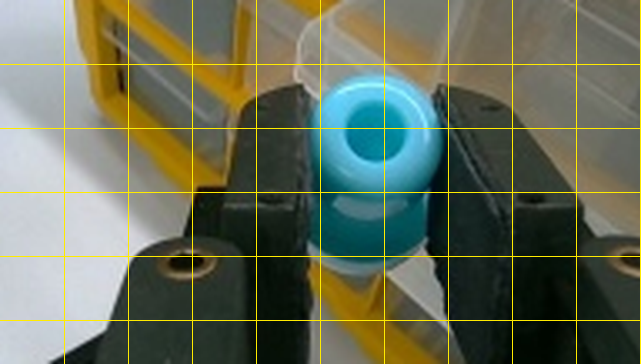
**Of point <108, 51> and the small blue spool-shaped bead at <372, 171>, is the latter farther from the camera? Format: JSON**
{"estimate": false}

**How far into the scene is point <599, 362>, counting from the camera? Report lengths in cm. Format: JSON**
{"estimate_cm": 7}

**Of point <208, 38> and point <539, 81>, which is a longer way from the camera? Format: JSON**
{"estimate": "point <208, 38>"}

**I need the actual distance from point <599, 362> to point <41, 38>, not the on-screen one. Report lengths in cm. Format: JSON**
{"estimate_cm": 59}

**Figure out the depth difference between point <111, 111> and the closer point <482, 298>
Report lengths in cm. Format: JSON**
{"estimate_cm": 43}

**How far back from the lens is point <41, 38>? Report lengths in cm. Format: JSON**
{"estimate_cm": 58}

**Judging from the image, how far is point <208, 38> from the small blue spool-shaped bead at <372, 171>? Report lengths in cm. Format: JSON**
{"estimate_cm": 32}

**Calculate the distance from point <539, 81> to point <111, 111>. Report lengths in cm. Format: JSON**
{"estimate_cm": 36}

